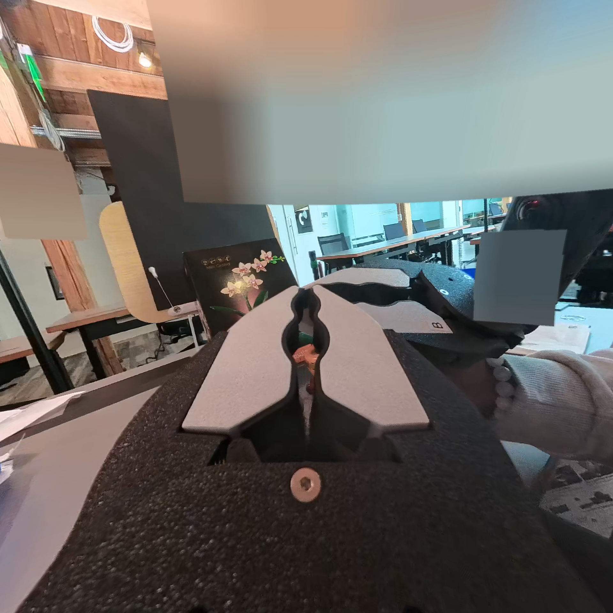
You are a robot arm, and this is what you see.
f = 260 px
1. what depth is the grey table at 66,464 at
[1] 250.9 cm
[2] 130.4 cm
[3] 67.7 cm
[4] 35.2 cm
[4]
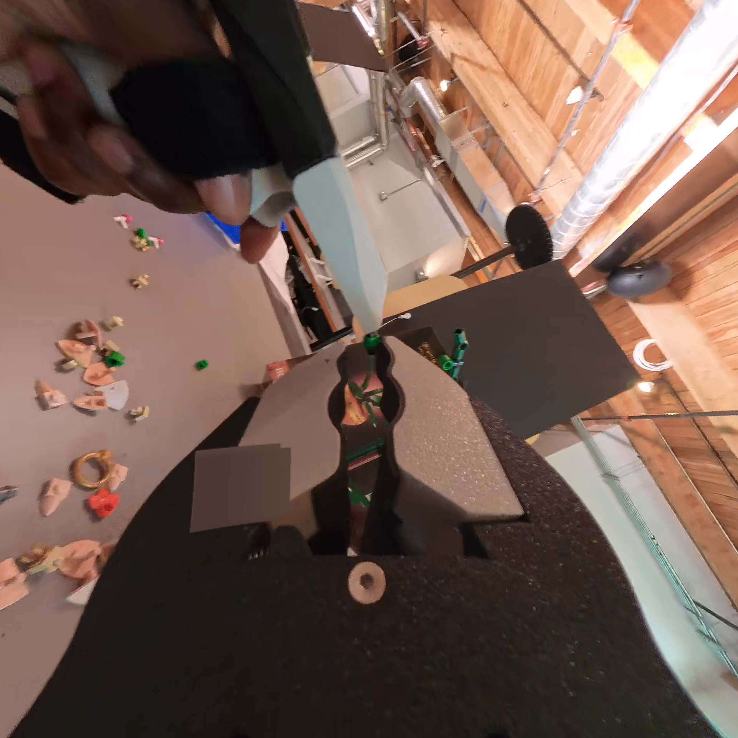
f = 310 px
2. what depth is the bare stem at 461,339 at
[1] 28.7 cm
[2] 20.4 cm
[2]
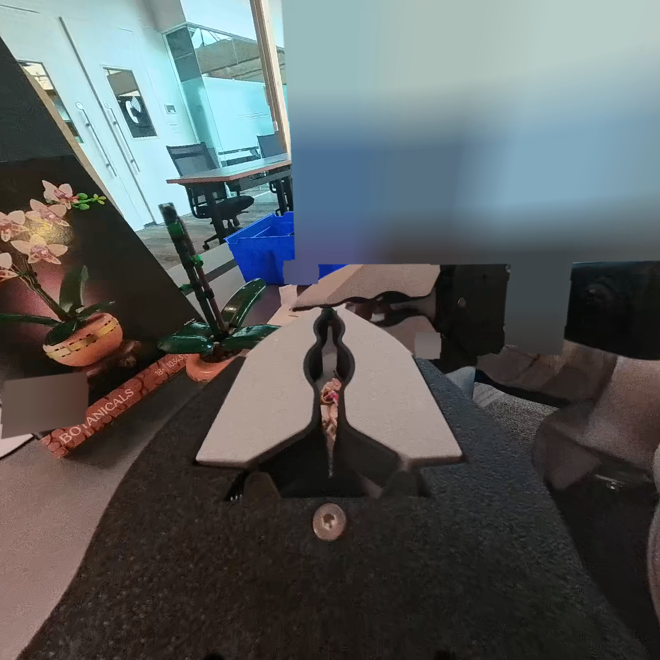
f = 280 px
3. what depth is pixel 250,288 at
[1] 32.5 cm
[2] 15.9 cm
[1]
